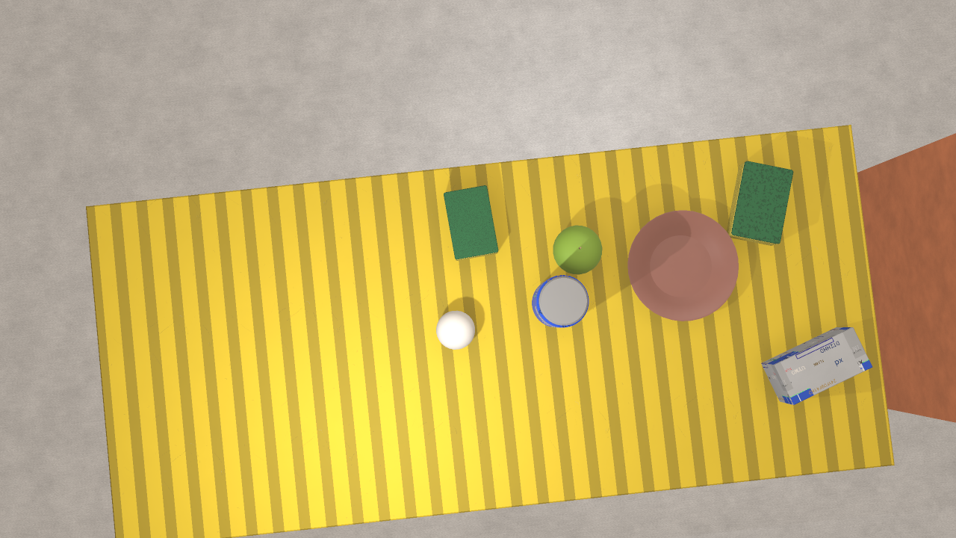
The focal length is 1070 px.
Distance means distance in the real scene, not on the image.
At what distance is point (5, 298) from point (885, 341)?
1985 millimetres

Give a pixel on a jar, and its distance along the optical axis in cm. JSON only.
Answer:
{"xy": [560, 301], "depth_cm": 144.2}

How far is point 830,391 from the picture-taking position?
5.182 ft

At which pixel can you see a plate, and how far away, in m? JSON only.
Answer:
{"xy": [683, 265], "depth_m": 1.585}

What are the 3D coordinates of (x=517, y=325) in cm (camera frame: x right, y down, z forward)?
(5.8, 8.4, 158.3)

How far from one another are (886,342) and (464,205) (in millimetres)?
1224

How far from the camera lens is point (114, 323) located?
1.582m

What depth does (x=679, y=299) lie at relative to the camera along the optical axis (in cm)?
158.1

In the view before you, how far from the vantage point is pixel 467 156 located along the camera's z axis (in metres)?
2.481

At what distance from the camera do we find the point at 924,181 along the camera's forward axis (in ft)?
6.739

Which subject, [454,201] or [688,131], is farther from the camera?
[688,131]

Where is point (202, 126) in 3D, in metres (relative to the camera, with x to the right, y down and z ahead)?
(-0.641, -0.331, 2.483)

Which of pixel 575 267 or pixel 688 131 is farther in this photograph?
pixel 688 131

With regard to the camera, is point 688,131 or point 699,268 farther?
point 688,131

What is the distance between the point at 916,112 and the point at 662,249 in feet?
4.003

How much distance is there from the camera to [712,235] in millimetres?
1577

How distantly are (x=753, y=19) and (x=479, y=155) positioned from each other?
0.716 meters

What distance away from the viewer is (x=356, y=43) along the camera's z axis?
98.21 inches

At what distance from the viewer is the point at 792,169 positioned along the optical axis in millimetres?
1557
